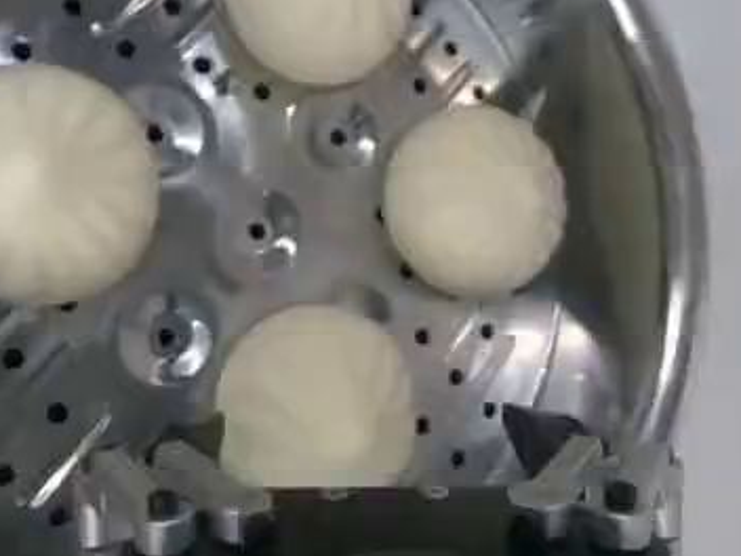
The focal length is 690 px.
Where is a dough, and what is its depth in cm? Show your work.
Position in the image: (314, 384)
Endpoints: (217, 395), (411, 395)
Size in pixels = 411 - 217 = 194 px
True size ≈ 6.6 cm
Depth = focal length × true size / size in pixels = 690 × 6.6 / 194 = 23.5 cm
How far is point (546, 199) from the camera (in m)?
0.25
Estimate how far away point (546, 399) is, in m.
0.29
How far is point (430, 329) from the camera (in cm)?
28.2
